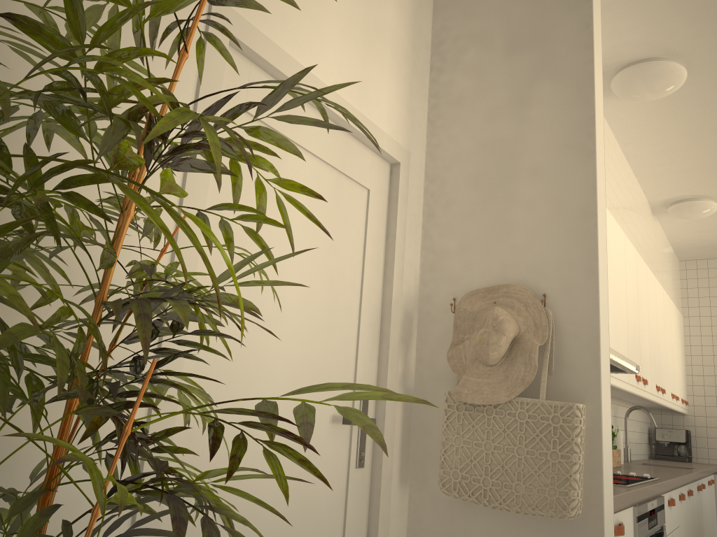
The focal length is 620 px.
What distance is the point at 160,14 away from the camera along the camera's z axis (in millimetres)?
571

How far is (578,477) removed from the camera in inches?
67.6

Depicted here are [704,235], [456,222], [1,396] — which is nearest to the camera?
[1,396]

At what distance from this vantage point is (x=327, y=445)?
1744 millimetres

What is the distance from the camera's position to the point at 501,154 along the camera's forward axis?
2.15 m

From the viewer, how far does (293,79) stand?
0.73 m

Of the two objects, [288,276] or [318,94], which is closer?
[318,94]

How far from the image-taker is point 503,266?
2.04m

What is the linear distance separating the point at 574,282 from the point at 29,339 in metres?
1.49

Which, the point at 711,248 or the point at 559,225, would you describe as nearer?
the point at 559,225

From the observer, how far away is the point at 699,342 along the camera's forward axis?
19.9 feet

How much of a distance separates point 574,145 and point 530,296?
52cm

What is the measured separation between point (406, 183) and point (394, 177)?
53mm

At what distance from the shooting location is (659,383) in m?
4.55

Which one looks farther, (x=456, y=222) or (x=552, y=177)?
(x=456, y=222)

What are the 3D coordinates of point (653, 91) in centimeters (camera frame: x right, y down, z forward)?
(148, -86, 311)

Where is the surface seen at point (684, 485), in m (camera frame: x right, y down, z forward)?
(1.90, 1.29, 3.62)

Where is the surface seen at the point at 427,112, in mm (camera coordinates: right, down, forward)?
(262, -577, 2359)

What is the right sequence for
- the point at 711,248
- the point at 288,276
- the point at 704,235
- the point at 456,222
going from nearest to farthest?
the point at 288,276, the point at 456,222, the point at 704,235, the point at 711,248

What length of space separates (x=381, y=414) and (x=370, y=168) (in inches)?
31.1

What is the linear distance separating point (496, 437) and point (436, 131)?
112cm

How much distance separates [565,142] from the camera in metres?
2.03

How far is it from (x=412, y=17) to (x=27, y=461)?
1.94 meters
